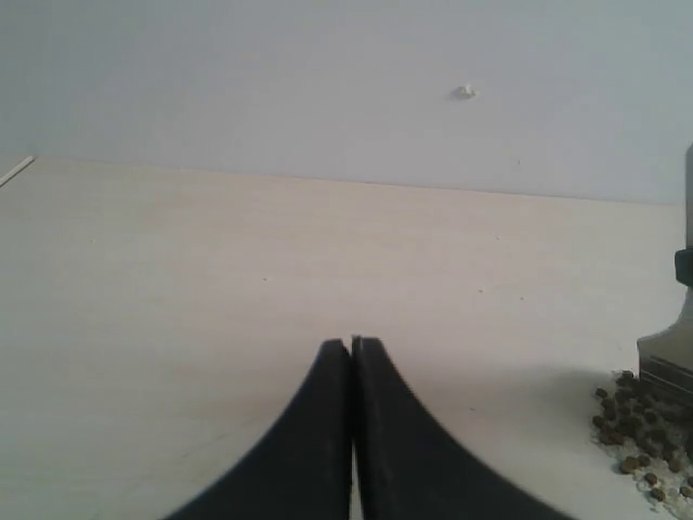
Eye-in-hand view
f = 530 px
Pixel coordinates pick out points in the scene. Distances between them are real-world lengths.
**Question:** Let me check the distance from point [316, 283] to point [589, 204].
**Answer:** approx 39.6 cm

**Question:** Is it the case that point [587, 275] lies farther from the camera than point [501, 339]? (Y/N)
**Answer:** Y.

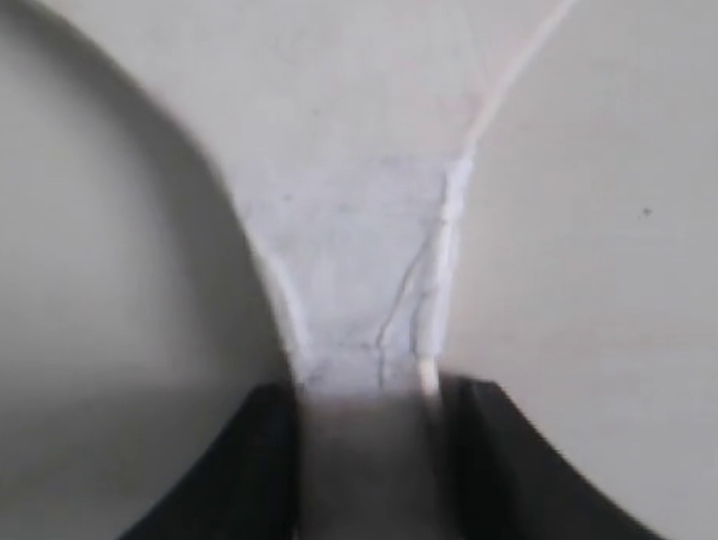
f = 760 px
**Question:** Let me check the distance from the pale handle at pixel [355, 256] to point [84, 460].
**Answer:** approx 5.7 cm

